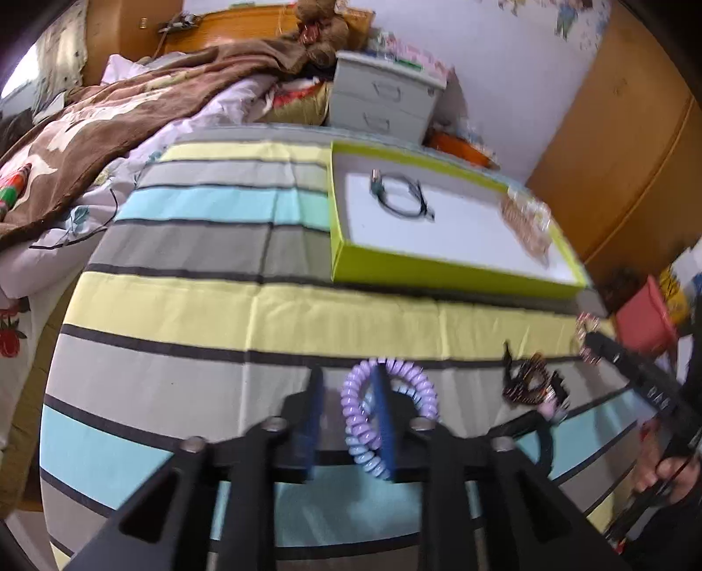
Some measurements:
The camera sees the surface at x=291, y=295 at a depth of 16cm.
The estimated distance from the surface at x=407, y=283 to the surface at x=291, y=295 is 8cm.
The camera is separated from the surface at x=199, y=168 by 22cm.
